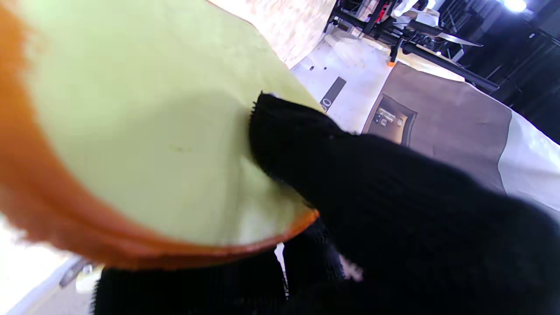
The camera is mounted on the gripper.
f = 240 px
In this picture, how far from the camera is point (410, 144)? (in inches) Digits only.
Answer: 28.9
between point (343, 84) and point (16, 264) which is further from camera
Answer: point (343, 84)
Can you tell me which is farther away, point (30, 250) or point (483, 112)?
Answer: point (483, 112)
